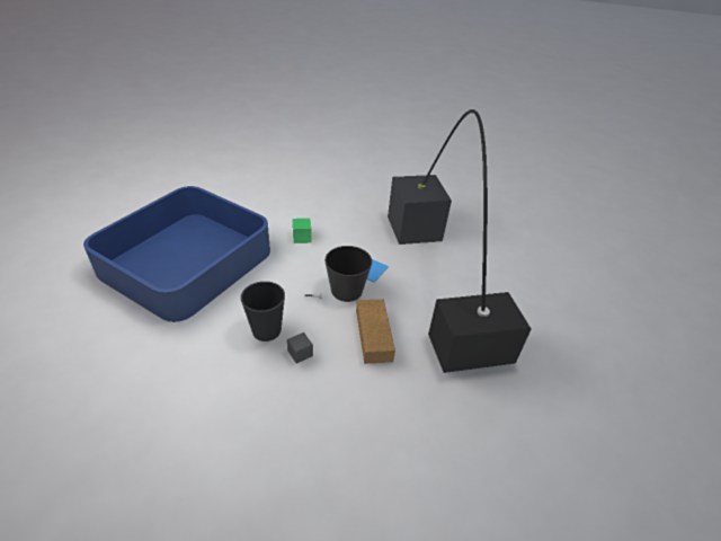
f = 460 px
Prompt: Range to the spot at (x=581, y=223)? Use a full sentence.
Response: The distance between the lens and the spot at (x=581, y=223) is 110.3 centimetres.

Prompt: Compute the depth of the bin at (x=179, y=251) in camera coordinates. Use a full sentence.
Response: The distance from the camera to the bin at (x=179, y=251) is 93.3 centimetres.

Prompt: What distance separates the block at (x=302, y=230) from the box at (x=374, y=331)? Use a full sentence.
Response: The segment joining the block at (x=302, y=230) and the box at (x=374, y=331) has a length of 30.4 centimetres.

Prompt: Which one is more in the foreground, the block at (x=302, y=230) or the spot at (x=367, y=133)? Use a full sentence.
Response: Between the block at (x=302, y=230) and the spot at (x=367, y=133), the one closer to the camera is the block at (x=302, y=230).

Prompt: Distance of the box at (x=374, y=331) from camera < 40 centimetres? Return a boolean.
Response: False

Prompt: Determine the additional camera distance of the spot at (x=640, y=188) over the spot at (x=190, y=207). Use a full sentence.
Response: Taking the spot at (x=190, y=207) as the reference, the spot at (x=640, y=188) is farther away by 23.0 centimetres.

Prompt: Length of the straight line joining the bin at (x=179, y=251) and the spot at (x=384, y=402)? Use a full sentence.
Response: The distance of the bin at (x=179, y=251) from the spot at (x=384, y=402) is about 52.2 centimetres.

